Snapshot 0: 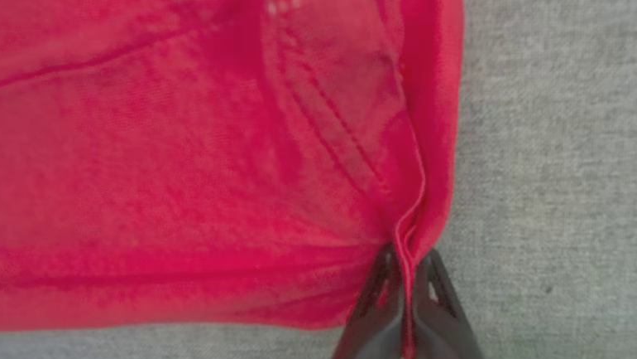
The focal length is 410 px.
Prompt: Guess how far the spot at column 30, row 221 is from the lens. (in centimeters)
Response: 11.5 cm.

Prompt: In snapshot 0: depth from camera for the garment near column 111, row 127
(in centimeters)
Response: 10.2 cm.

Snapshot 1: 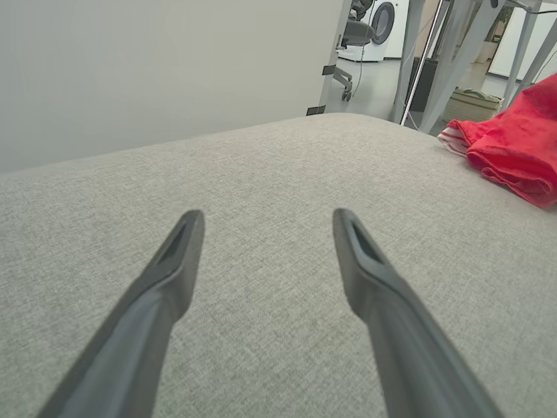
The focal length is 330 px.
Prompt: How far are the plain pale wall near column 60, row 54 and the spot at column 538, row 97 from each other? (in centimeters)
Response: 56.6 cm.

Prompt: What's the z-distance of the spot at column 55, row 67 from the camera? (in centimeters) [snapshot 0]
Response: 10.1 cm.

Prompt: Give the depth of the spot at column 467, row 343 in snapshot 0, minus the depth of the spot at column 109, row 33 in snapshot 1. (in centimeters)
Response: -34.2 cm.

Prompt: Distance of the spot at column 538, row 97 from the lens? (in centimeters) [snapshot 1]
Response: 36.7 cm.

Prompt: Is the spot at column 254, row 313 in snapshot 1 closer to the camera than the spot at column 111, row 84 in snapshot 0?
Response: No.

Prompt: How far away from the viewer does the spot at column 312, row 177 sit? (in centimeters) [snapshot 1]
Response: 28.5 cm.

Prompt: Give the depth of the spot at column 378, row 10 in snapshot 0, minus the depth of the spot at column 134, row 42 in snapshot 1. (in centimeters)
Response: -35.5 cm.

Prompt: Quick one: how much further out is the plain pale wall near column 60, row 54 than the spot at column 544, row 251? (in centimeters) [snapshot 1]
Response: 13.1 cm.

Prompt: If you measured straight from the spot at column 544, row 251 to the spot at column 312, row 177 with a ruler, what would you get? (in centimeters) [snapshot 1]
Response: 18.1 cm.

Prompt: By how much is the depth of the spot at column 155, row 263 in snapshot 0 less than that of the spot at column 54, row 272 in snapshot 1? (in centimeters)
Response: 3.9 cm.

